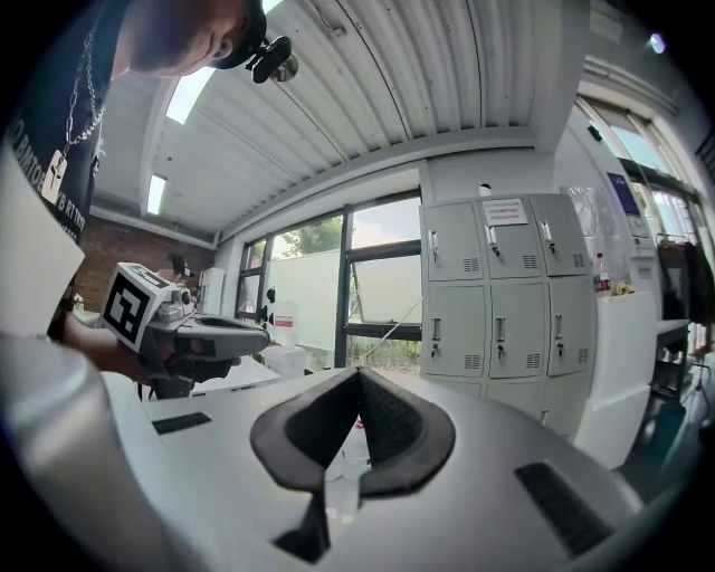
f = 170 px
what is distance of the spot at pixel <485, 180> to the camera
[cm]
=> 110.4 centimetres
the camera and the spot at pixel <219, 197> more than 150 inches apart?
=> no
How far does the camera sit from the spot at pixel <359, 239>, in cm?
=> 199.1 centimetres
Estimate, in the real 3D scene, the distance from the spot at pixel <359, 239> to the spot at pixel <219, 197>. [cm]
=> 245.7 centimetres
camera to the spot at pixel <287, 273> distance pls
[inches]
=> 98.2 inches
